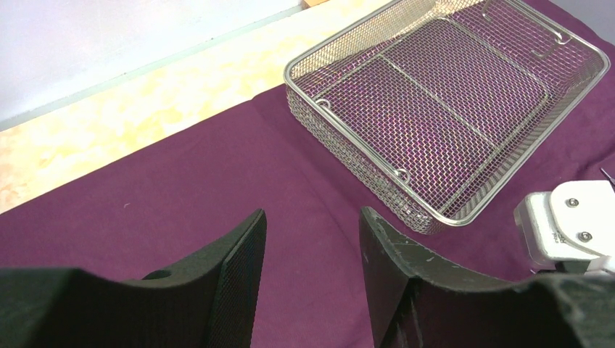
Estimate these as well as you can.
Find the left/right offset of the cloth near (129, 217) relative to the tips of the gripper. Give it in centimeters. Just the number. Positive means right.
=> -19.4
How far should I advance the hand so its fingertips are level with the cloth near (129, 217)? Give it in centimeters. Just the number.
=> 9.5
